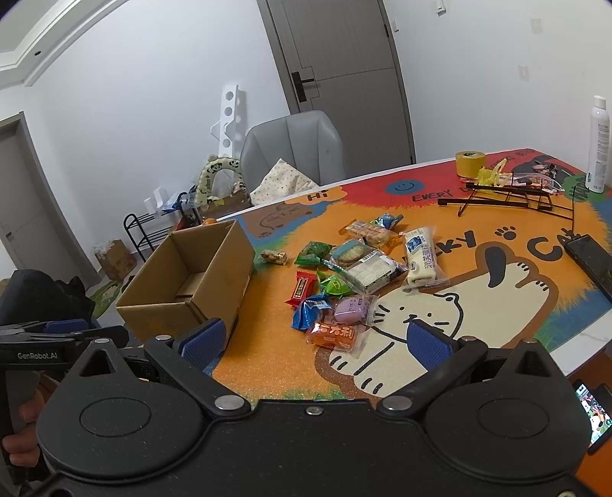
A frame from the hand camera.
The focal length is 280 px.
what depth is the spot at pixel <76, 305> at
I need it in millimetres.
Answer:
1131
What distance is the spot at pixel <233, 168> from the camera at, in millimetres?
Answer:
1760
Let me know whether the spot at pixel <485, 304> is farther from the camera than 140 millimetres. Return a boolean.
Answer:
true
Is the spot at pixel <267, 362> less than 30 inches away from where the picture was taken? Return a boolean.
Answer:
true
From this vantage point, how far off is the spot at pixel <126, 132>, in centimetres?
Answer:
182.3
